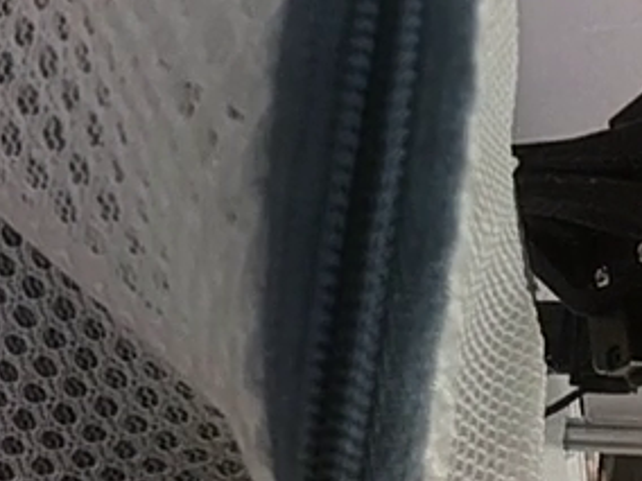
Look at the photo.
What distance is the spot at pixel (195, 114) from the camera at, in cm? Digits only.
8.3
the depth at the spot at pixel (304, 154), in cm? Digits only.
7.0
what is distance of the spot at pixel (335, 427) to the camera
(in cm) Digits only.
6.9
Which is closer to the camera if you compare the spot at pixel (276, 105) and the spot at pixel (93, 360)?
spot at pixel (276, 105)
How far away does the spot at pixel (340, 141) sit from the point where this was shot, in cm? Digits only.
6.8
